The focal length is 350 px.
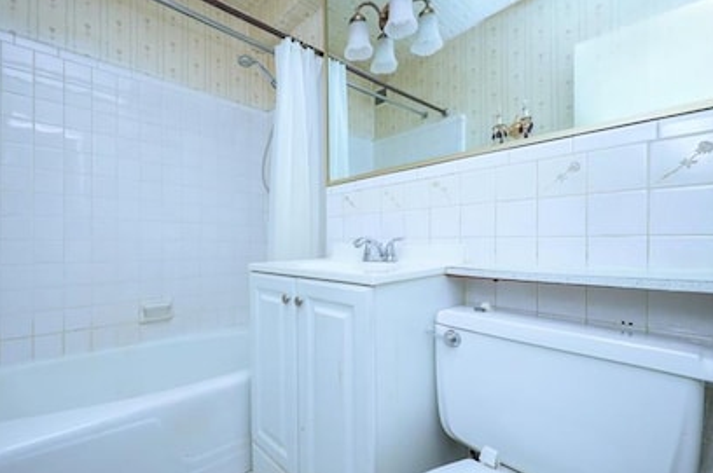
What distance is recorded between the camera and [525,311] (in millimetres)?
991

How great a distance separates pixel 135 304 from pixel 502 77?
1857 mm

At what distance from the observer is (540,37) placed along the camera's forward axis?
114 centimetres

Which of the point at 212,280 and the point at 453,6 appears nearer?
the point at 453,6

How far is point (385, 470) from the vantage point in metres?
0.83

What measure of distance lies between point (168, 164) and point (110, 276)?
0.66 meters

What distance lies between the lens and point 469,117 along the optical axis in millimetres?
1212

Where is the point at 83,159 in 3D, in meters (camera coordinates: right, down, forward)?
(-1.31, -0.35, 1.51)

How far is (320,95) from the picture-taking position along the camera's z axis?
171 cm

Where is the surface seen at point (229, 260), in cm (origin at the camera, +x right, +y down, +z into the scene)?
(-81, 17, 206)

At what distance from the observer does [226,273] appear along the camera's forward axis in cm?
204

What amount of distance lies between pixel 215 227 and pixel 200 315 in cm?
52

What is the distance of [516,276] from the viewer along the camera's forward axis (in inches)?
34.5

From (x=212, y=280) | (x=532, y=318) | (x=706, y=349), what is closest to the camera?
(x=706, y=349)

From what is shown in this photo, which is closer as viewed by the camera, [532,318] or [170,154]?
[532,318]

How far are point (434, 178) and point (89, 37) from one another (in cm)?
174

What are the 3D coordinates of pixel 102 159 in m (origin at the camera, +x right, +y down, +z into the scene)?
(-1.26, -0.36, 1.57)

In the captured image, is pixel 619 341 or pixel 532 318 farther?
pixel 532 318

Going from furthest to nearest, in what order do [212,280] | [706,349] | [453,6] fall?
[212,280] > [453,6] > [706,349]

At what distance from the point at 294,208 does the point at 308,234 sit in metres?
0.14

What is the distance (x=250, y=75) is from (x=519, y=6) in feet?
5.16

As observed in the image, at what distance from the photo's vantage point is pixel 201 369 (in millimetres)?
1809

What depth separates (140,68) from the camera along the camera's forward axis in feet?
5.64
